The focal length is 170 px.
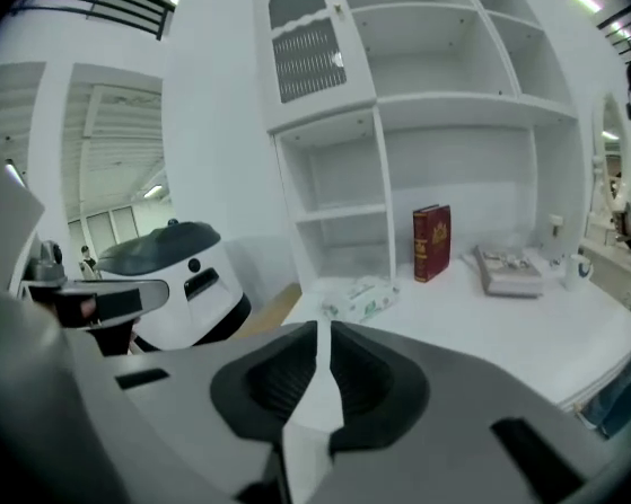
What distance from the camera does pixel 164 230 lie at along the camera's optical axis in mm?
499

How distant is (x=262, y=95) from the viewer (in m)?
0.366

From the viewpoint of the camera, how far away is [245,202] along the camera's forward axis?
0.851 metres

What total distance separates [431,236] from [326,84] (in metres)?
0.516

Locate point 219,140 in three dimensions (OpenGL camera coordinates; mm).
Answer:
(-543, 609, -767)

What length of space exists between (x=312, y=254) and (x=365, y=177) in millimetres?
355

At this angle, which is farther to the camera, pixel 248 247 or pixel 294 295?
pixel 248 247

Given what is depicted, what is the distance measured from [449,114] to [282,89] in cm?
50.0

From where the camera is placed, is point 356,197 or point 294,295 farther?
point 294,295

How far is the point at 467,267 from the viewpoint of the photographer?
1.605ft

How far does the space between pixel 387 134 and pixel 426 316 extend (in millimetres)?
616

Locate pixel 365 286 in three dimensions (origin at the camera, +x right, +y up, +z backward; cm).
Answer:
(13.4, -9.6, -44.9)

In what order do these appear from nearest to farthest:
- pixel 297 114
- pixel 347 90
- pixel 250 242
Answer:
pixel 347 90 < pixel 297 114 < pixel 250 242

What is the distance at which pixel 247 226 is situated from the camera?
0.903m

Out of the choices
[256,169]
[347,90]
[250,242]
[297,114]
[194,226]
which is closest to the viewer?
[347,90]

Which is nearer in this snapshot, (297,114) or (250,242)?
(297,114)

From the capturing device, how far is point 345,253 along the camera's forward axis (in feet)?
2.408

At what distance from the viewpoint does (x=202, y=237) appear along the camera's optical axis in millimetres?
649

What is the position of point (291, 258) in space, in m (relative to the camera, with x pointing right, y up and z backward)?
(-0.122, -0.036, -0.874)

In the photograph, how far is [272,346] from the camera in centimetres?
7.6

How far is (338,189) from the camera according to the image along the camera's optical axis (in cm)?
65.2

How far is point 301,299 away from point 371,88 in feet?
2.060

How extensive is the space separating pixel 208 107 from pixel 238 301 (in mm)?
1115
